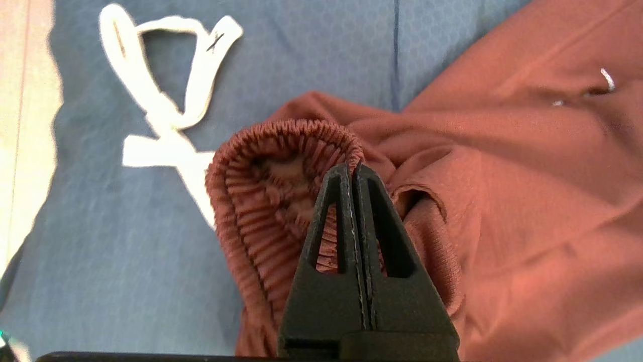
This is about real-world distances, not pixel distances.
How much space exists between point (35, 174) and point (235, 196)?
0.116 metres

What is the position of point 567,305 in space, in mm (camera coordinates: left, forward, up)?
(-166, 215, -80)

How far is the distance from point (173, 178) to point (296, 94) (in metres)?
0.079

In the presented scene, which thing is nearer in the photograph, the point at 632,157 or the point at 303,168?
the point at 303,168

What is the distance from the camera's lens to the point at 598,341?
21.2 centimetres

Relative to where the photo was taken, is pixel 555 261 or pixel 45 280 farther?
pixel 555 261

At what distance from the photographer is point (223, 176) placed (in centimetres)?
16.0

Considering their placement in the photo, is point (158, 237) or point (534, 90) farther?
point (534, 90)

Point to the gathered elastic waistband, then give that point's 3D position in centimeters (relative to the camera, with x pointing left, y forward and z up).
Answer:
(261,166), at (2.9, 16.1, 0.9)

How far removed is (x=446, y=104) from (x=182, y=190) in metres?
0.158

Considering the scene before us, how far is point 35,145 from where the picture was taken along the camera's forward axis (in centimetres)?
17.8

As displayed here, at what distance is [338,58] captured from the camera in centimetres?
18.4

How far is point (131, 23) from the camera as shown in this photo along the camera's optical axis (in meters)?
0.149

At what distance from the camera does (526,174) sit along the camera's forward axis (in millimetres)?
204

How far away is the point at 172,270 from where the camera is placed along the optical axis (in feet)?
0.573

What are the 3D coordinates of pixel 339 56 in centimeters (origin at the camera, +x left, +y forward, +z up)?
(-1.1, 18.4, 7.3)

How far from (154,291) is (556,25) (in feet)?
0.951

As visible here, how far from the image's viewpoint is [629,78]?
0.709ft
